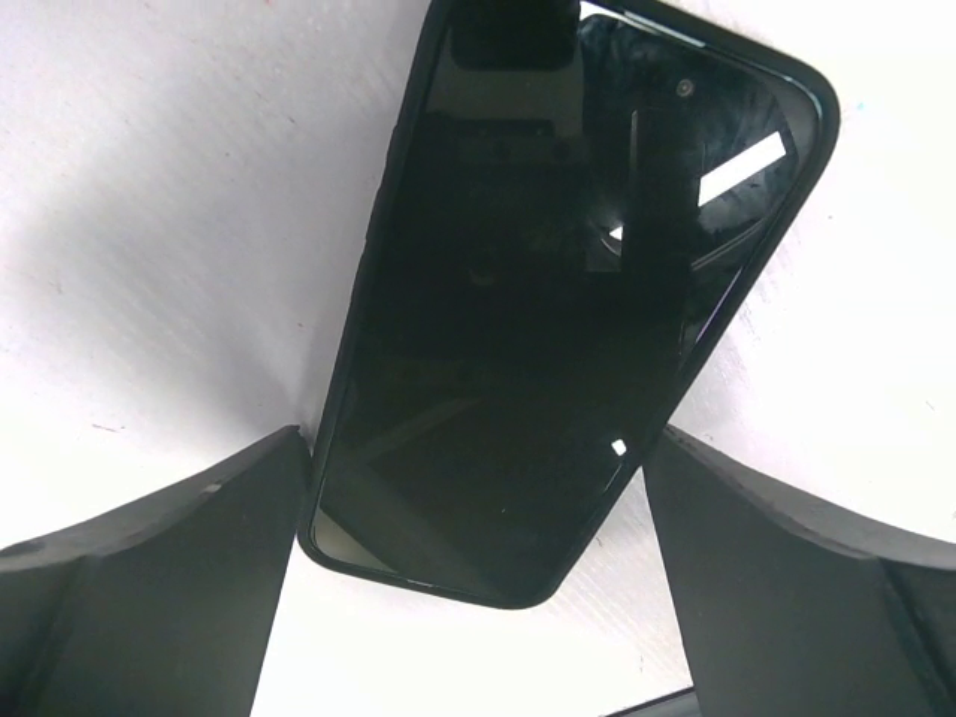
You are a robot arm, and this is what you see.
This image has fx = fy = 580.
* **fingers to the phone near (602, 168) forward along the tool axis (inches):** 0.7
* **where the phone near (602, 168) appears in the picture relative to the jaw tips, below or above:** above
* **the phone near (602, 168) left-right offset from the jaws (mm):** right by 25
